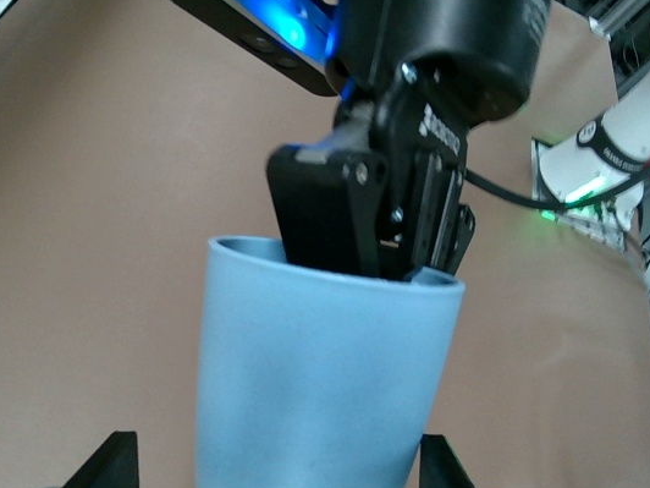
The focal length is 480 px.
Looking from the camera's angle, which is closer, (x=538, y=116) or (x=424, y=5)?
(x=424, y=5)

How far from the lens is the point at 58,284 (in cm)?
53.9

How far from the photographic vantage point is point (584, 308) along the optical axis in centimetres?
82.0

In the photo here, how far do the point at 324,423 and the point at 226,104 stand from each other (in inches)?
26.90

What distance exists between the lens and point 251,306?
135 mm

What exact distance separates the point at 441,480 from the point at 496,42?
147 millimetres

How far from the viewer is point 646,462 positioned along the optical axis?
2.348ft

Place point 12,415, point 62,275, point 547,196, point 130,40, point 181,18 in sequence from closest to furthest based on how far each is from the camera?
point 12,415
point 62,275
point 130,40
point 181,18
point 547,196

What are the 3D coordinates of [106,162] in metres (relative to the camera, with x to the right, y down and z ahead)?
(-0.292, -0.109, 0.627)

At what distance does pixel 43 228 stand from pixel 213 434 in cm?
51.9

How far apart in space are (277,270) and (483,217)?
76.4 cm

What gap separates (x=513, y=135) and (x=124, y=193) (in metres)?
0.764

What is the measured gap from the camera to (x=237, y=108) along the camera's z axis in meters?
0.749

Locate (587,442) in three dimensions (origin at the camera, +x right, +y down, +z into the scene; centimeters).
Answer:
(38.8, 29.3, 69.6)

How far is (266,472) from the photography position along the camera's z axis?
0.454 feet

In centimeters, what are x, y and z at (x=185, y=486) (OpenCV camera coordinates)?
(-15.1, 26.2, 49.4)

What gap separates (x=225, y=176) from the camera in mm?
682

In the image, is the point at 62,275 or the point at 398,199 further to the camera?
the point at 62,275

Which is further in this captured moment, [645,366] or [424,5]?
[645,366]

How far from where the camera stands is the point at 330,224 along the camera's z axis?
0.523 feet

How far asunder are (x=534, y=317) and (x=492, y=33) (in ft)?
2.254

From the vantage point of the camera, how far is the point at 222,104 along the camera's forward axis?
74.1 cm

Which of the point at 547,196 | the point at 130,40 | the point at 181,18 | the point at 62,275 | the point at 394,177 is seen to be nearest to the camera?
the point at 394,177
